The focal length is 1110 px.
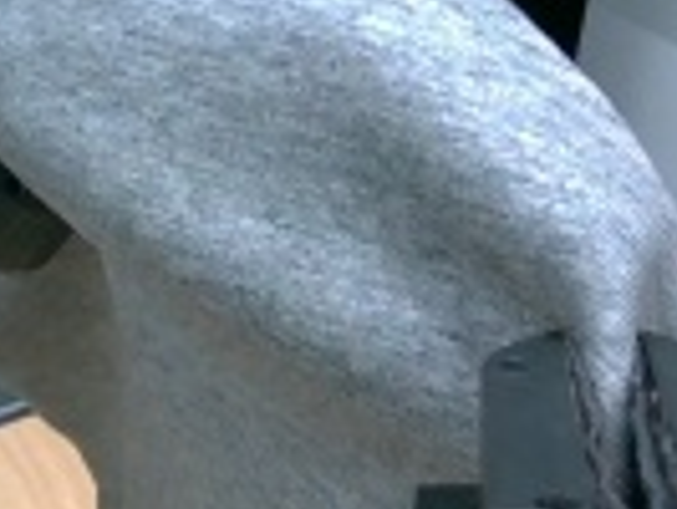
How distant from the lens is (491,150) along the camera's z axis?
0.11 m

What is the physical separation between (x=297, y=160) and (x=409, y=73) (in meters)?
0.02

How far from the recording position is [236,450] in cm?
15.5

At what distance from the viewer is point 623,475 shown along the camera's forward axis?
9.5cm

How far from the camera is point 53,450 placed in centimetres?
65.0

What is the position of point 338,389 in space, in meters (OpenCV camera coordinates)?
(0.000, 0.015, 0.126)

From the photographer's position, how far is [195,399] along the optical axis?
158 millimetres

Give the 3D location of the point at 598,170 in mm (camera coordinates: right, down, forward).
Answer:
(28, -9, 117)

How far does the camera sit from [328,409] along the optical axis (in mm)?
131

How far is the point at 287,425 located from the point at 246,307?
0.02m

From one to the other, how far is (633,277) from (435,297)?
2.1cm

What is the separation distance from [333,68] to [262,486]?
0.205ft

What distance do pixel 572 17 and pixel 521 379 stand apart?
56.15 inches

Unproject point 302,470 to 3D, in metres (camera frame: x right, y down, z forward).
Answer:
(-0.004, 0.028, 0.144)

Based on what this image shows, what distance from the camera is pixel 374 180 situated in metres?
0.12

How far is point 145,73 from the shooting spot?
13.9cm

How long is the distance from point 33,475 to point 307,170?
0.55 metres

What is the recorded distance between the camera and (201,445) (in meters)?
0.16
